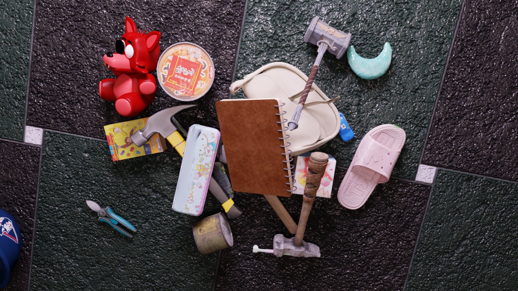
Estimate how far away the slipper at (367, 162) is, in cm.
90.5
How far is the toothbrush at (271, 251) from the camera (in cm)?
97.3
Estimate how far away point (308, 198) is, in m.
0.848
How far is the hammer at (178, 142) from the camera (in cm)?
89.6
